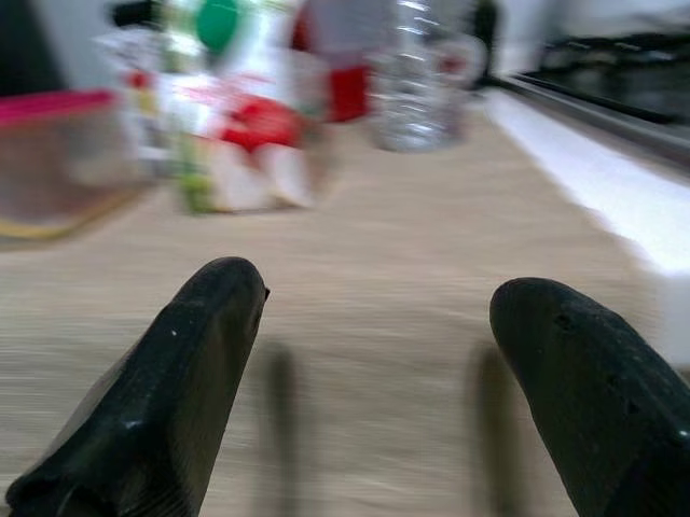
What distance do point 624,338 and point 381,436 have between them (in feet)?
0.246

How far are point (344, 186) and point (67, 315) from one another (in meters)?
0.114

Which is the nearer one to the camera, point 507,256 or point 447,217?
point 507,256

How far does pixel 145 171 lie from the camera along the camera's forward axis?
0.849ft

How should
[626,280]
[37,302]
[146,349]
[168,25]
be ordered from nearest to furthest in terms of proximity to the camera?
[146,349]
[626,280]
[37,302]
[168,25]

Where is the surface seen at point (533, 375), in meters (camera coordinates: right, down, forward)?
(0.038, 0.025, 0.086)

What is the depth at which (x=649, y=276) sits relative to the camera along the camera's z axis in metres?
0.111

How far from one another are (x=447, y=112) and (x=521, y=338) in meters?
0.195

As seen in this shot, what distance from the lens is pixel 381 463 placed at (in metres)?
0.125

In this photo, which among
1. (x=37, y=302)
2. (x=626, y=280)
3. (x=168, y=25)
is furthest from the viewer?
(x=168, y=25)

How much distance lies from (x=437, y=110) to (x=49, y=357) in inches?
8.59

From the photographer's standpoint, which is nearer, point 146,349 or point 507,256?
point 146,349

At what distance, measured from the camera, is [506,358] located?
0.101 m

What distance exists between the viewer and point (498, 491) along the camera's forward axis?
121 mm

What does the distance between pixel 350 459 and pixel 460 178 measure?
0.405ft

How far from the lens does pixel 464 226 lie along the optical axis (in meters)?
0.146

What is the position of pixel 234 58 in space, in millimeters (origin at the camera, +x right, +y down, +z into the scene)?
(-41, -73, 163)

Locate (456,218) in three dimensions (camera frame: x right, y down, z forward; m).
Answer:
(0.041, -0.012, 0.153)

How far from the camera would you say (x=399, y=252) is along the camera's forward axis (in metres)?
0.134

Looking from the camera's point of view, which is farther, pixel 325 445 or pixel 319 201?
pixel 319 201

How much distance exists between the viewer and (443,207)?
16.3cm

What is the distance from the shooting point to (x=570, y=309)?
75 mm

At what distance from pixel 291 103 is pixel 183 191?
0.190 ft
